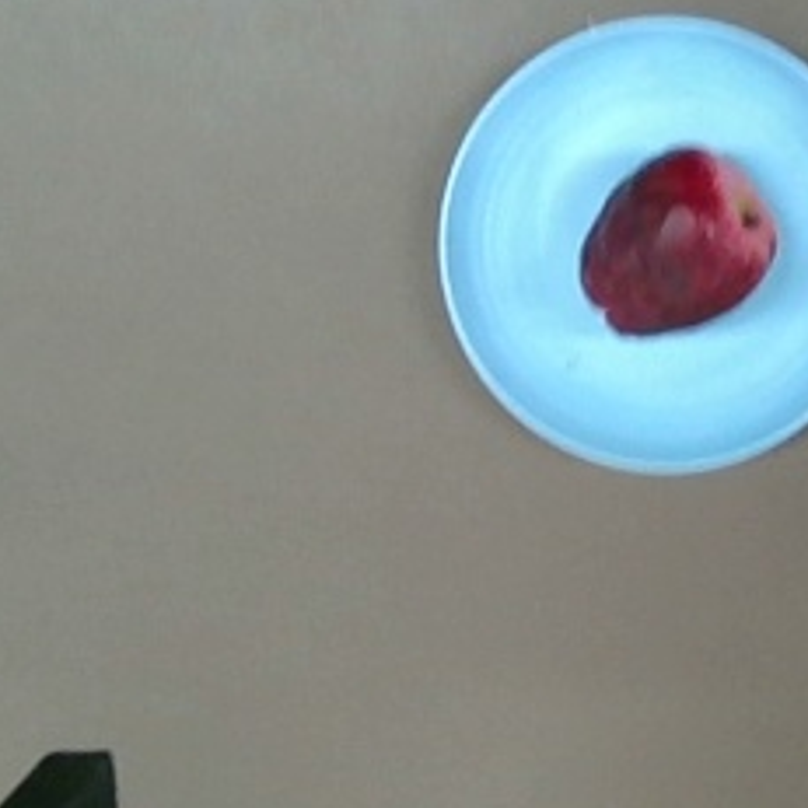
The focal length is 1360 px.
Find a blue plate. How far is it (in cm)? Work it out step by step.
Pixel: (687, 400)
Edge pixels: (666, 19), (666, 473)
Span in the image = 473 − 19 = 454 px
True span ≈ 20.2 cm
Distance from the camera = focal length × true span / span in the image = 1360 × 20.2 / 454 = 60.5 cm
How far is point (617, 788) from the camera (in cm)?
66.3
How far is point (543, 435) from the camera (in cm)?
61.2
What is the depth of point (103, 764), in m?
0.150
